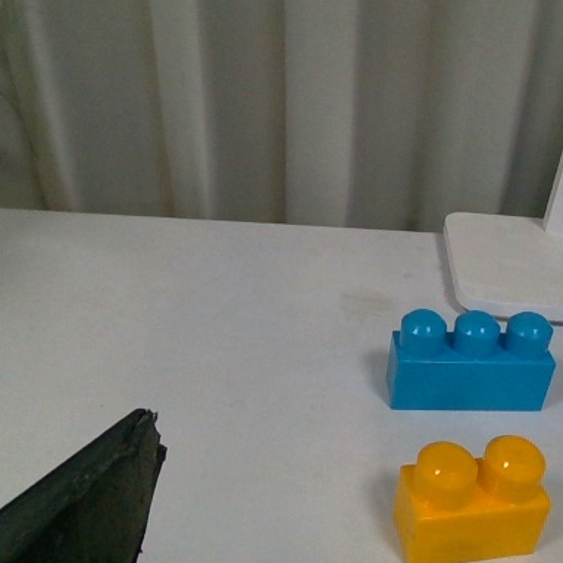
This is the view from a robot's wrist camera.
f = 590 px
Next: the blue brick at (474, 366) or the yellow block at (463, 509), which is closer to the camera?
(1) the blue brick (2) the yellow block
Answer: 2
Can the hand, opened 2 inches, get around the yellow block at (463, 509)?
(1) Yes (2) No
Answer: 2
